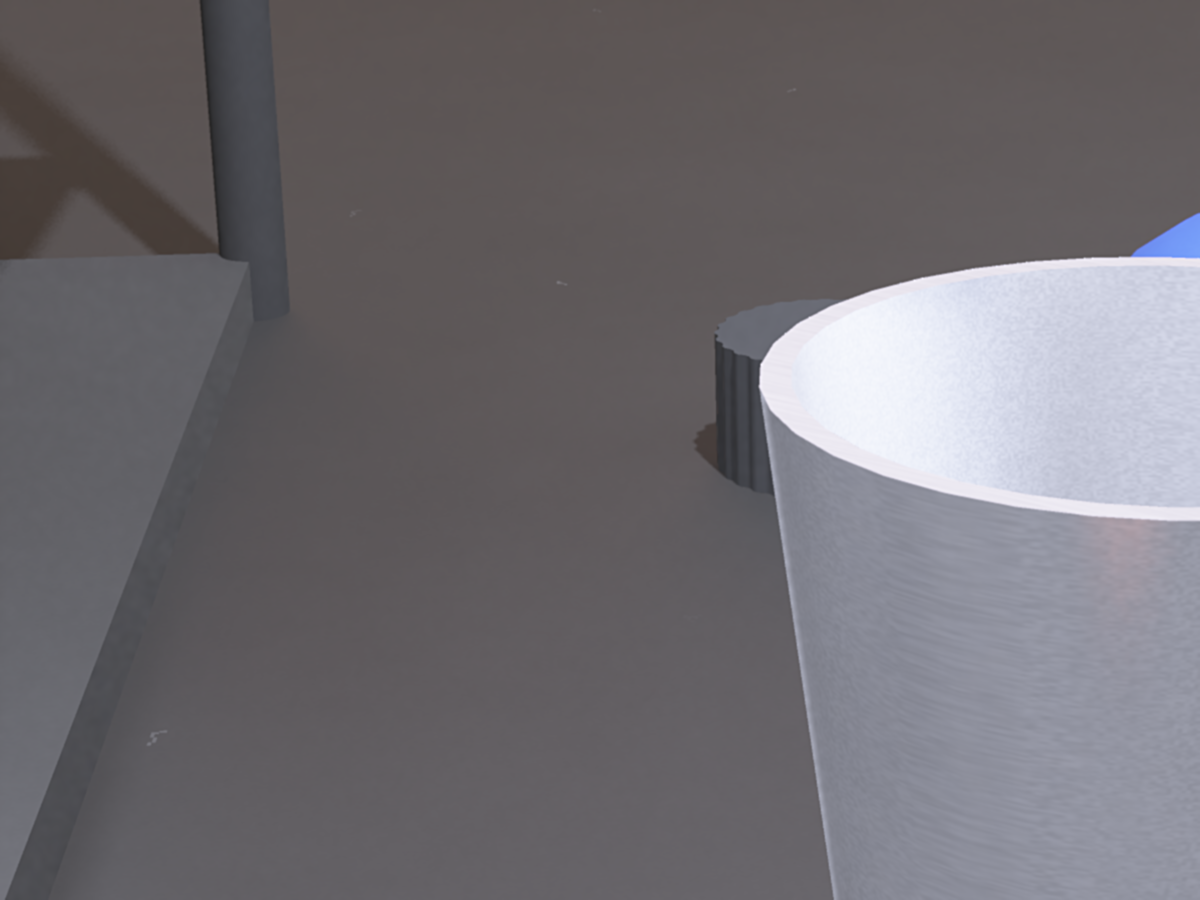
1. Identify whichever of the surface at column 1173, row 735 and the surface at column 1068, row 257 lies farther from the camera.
The surface at column 1068, row 257
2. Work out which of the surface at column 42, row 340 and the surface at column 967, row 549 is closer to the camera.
The surface at column 967, row 549
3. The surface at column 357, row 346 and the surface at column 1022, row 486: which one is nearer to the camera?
The surface at column 1022, row 486
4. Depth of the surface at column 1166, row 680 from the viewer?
About 10.1 inches
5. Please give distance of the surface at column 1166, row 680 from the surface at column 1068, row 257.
About 15.7 inches
